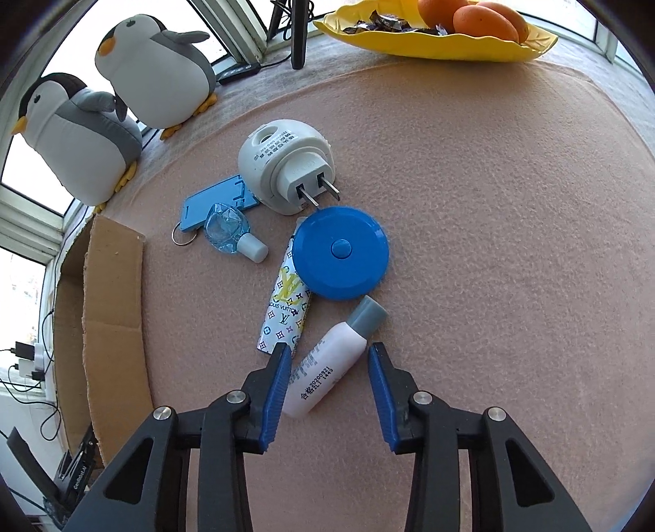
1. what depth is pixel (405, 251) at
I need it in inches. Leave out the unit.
5.1
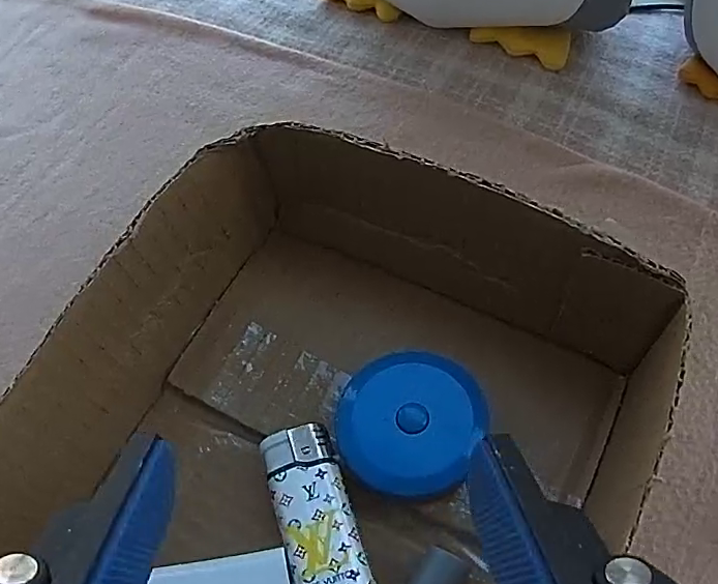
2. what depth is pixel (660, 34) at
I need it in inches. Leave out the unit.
12.8
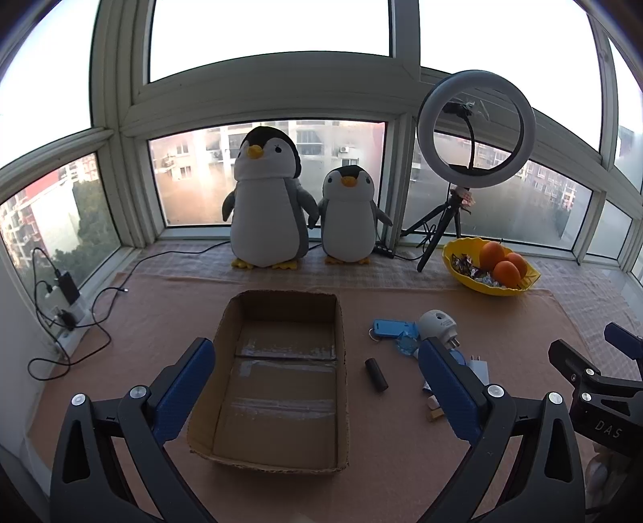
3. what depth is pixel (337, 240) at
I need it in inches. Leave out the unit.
20.5
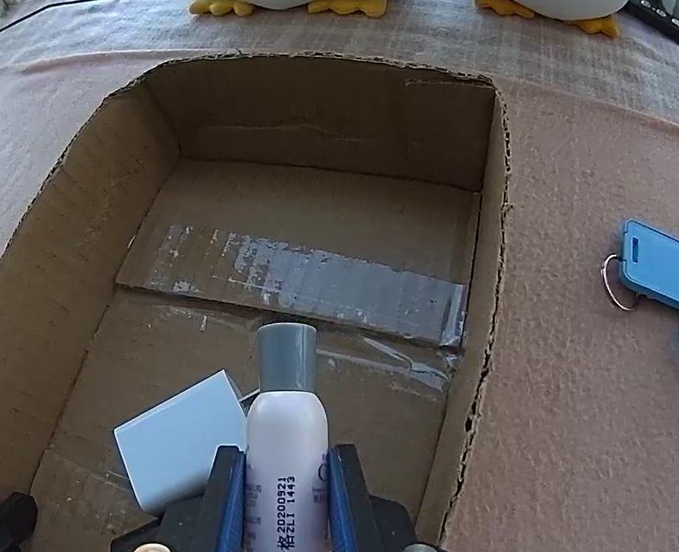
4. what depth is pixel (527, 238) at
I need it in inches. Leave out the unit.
8.2
